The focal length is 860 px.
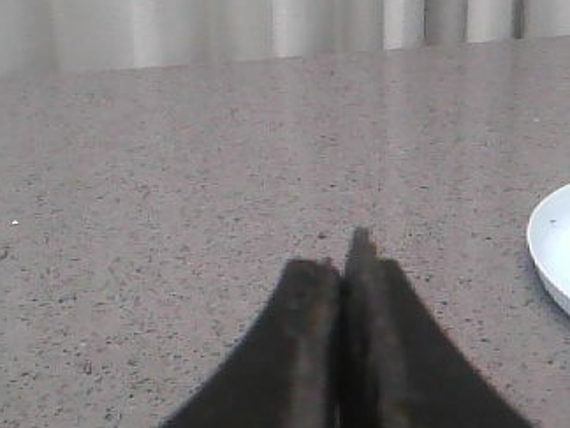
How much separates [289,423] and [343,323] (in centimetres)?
3.8

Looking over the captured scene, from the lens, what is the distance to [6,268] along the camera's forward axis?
0.505 metres

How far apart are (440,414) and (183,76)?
28.56 inches

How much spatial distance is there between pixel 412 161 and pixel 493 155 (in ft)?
0.191

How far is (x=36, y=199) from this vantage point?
1.899ft

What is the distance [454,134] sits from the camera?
0.640 meters

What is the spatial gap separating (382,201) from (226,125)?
0.577 feet

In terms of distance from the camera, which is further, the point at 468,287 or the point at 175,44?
the point at 175,44

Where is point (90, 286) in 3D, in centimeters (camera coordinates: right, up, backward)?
(-10.5, -3.8, -48.4)

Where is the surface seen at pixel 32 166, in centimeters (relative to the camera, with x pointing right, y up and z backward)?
(-17.8, 3.5, -62.6)

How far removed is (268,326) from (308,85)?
2.158 ft

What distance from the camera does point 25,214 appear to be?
0.562 m

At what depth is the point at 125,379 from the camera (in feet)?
1.358

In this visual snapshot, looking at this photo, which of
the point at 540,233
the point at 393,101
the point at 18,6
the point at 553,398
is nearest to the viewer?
the point at 553,398

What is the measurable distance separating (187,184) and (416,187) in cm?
15.4

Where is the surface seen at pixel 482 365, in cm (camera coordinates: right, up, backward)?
(9.2, -7.0, -40.5)

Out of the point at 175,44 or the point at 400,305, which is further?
the point at 175,44

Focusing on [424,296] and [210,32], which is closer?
[424,296]

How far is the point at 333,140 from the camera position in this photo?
0.641 metres

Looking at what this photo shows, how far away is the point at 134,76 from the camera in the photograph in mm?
789

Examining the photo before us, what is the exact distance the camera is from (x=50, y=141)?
66.3 cm

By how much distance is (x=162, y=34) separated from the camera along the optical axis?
800 millimetres

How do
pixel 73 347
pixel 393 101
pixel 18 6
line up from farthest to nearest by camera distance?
pixel 18 6 → pixel 393 101 → pixel 73 347
